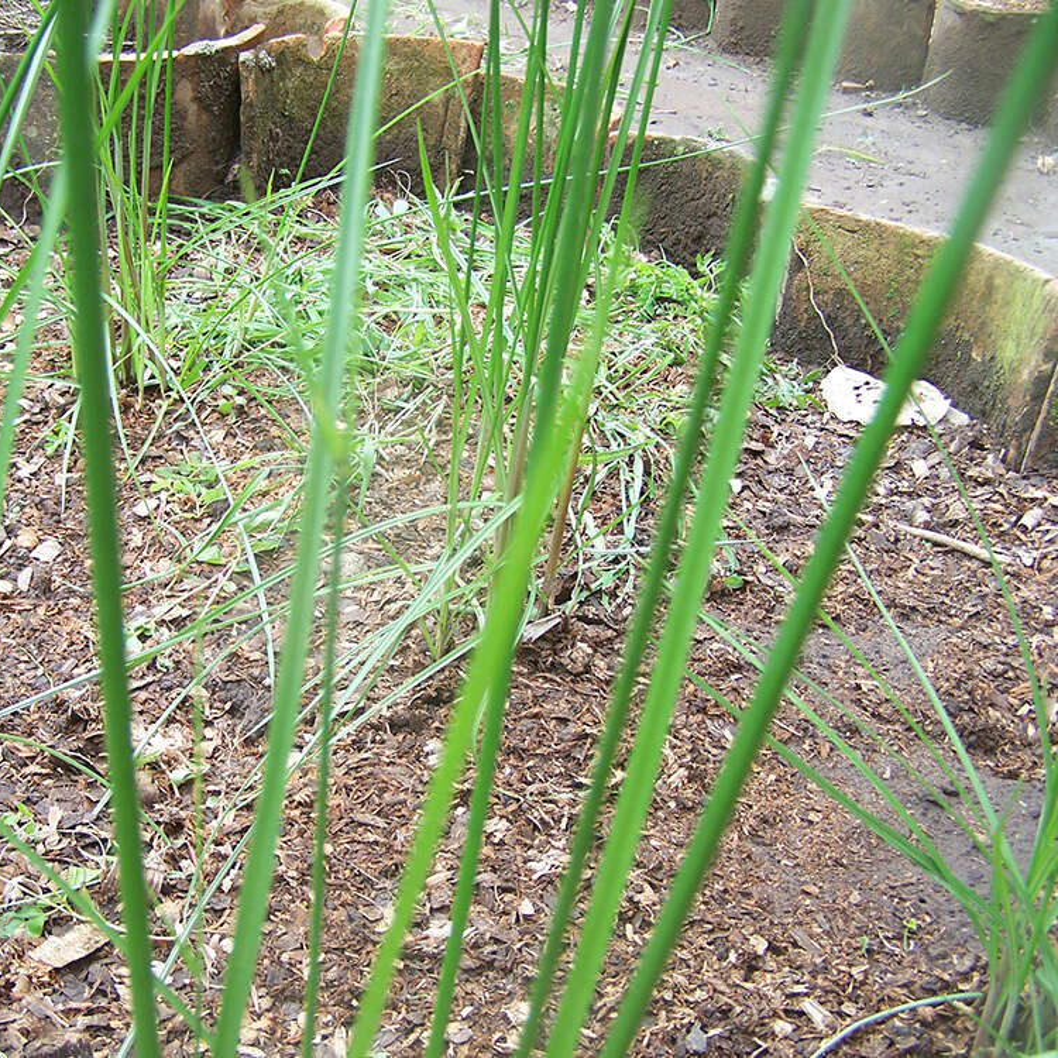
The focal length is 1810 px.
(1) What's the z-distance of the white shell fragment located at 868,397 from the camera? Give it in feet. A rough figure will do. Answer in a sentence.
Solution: The white shell fragment located at 868,397 sits 5 ft from the camera.
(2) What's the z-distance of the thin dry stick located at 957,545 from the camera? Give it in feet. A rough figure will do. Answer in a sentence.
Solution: The z-distance from the camera to the thin dry stick located at 957,545 is 4 ft.
